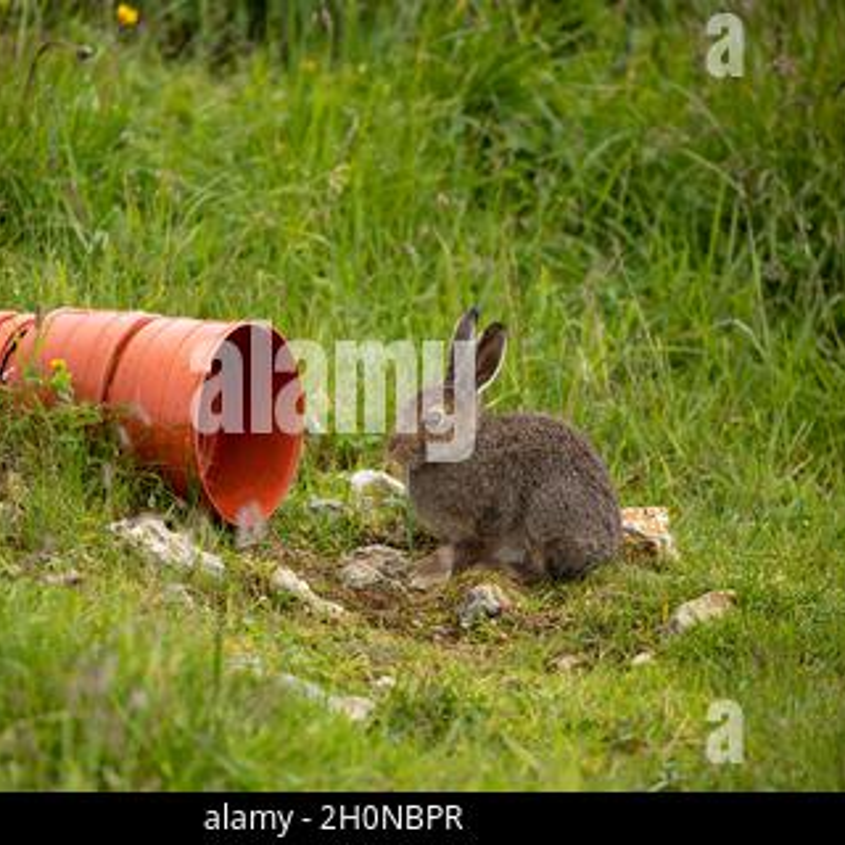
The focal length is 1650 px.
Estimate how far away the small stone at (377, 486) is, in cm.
633.8
